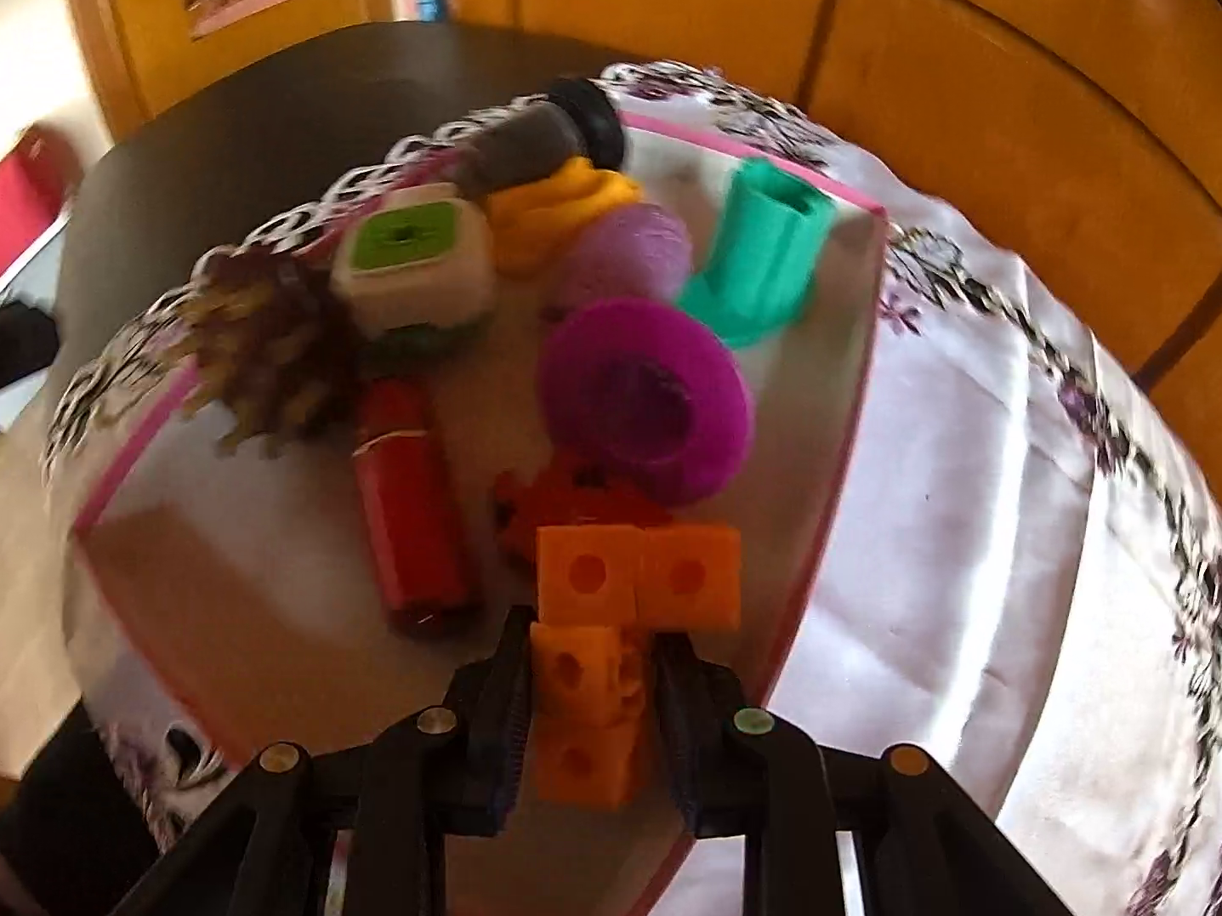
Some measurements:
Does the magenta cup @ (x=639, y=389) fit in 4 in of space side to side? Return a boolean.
True
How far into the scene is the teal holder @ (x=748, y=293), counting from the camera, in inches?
6.5 in.
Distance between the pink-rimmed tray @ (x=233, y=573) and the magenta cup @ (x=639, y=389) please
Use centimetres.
13.1 cm.
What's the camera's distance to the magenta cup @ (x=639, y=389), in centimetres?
12.7 cm.
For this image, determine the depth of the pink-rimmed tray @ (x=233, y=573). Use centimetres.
13.0 cm.
